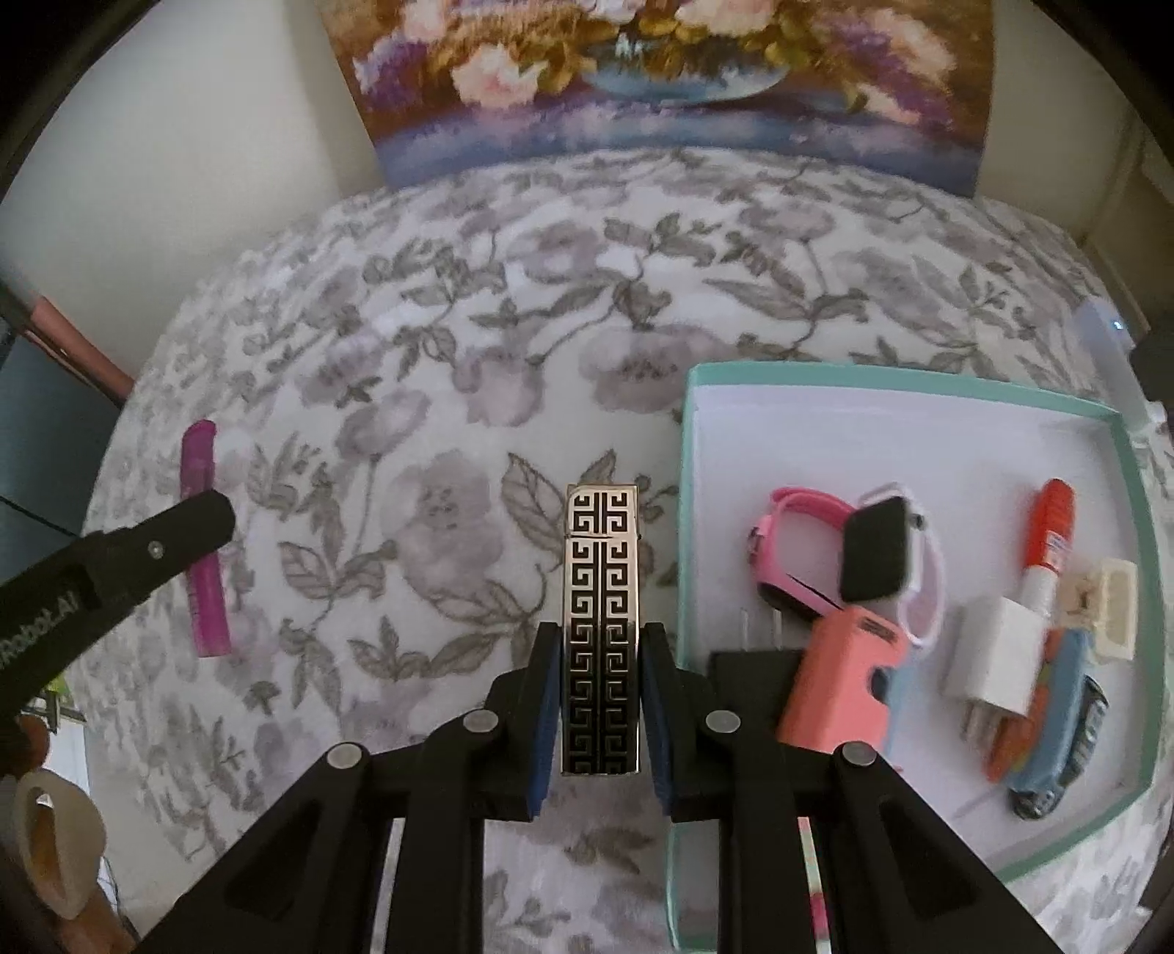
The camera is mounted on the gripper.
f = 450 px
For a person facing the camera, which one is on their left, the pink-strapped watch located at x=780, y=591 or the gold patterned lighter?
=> the pink-strapped watch
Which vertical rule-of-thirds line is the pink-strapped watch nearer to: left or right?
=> right
